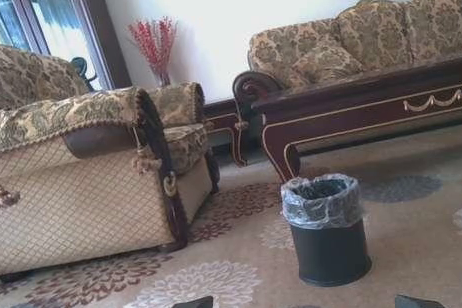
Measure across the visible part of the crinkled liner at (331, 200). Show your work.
True size ≈ 21.2 cm
Endpoints: (283, 204), (359, 199)
Size in pixels = √((359 - 283)² + (204 - 199)²) = 76 px
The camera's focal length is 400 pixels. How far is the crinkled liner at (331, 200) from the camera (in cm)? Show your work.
Depth = focal length × true size / size in pixels = 400 × 21.2 / 76 = 111.6 cm
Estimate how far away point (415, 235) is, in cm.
134.2
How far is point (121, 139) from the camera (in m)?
1.384
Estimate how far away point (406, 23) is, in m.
3.179
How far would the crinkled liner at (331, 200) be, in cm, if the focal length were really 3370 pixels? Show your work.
Depth = focal length × true size / size in pixels = 3370 × 21.2 / 76 = 940.1 cm
